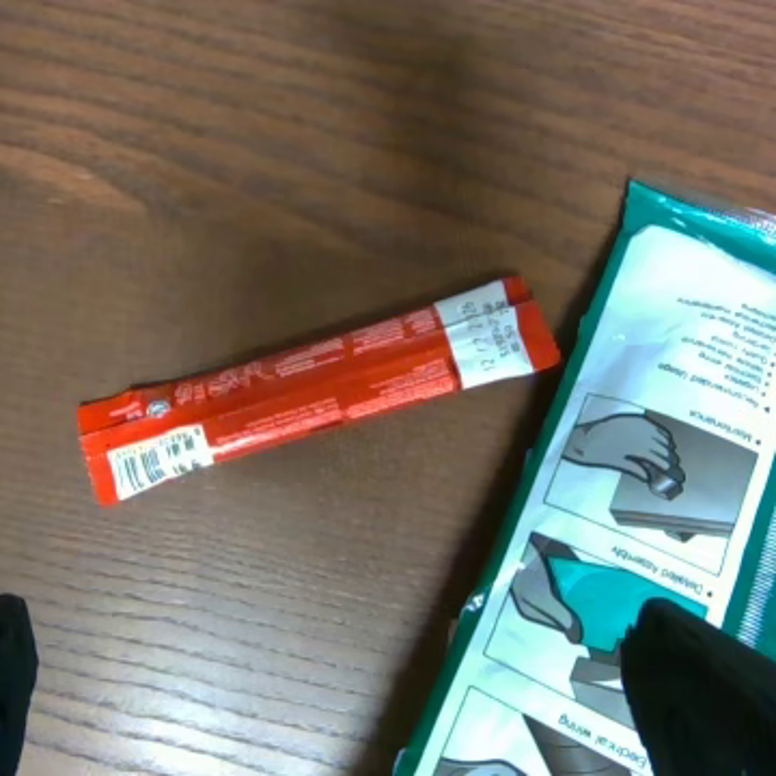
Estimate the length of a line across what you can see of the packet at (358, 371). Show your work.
Actual size ≈ 15.7 cm
Edges: (84, 458), (541, 315)
Apparent size = √((541 - 84)² + (458 - 315)²) = 479 px
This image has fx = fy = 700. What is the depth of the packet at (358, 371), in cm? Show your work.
Distance = focal length · actual size / apparent size = 700 · 15.7 / 479 = 22.9 cm
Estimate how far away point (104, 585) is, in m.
0.229
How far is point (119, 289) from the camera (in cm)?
23.8
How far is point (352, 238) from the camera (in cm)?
24.2
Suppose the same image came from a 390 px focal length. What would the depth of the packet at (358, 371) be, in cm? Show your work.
Distance = focal length · actual size / apparent size = 390 · 15.7 / 479 = 12.8 cm
